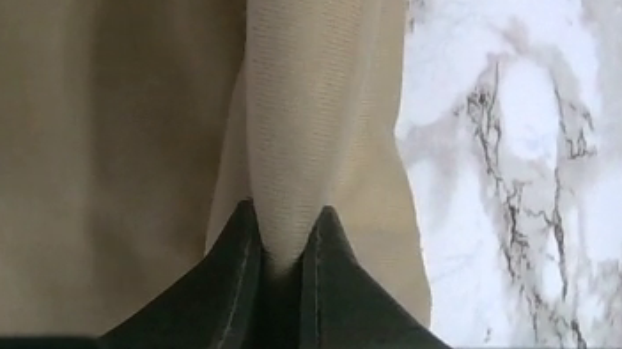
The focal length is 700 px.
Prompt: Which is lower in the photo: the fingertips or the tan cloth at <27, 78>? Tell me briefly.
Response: The fingertips are lower in the photo.

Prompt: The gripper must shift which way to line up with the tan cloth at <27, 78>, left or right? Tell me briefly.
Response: Left, that's it.

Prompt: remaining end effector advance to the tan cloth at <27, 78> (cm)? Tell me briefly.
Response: Something like 2.7 cm.

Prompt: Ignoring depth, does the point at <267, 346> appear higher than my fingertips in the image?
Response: No.

